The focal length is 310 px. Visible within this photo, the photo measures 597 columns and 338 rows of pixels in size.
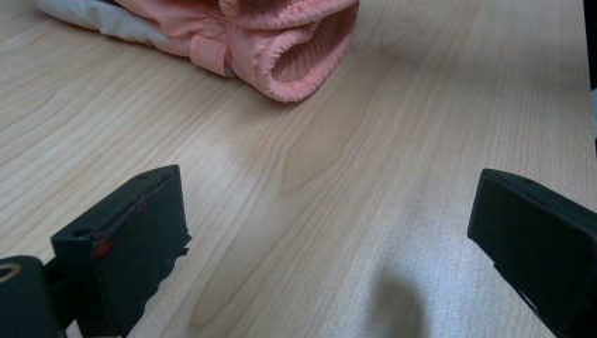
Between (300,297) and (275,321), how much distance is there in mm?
11

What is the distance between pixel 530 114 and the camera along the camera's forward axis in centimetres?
17.3

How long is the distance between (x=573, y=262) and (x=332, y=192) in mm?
82

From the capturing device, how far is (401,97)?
17.3cm

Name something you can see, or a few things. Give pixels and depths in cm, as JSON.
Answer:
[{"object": "pink glove cuff", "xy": [294, 57], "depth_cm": 16.8}]

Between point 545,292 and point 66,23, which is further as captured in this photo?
point 66,23

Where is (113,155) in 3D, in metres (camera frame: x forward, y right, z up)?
(0.135, -0.082, 0.006)

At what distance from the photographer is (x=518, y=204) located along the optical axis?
73 mm

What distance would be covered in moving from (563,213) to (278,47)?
11.7 centimetres

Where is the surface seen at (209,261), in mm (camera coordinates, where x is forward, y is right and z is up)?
(110, -32, -33)

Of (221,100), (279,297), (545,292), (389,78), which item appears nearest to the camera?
(545,292)

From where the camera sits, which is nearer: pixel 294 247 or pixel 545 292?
pixel 545 292

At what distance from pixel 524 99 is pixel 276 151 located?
154mm

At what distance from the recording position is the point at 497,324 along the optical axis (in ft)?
0.34

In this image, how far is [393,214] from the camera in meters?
0.13

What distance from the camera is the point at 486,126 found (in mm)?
164

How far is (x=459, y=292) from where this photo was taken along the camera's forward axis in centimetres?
11.0

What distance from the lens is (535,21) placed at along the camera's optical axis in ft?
0.80
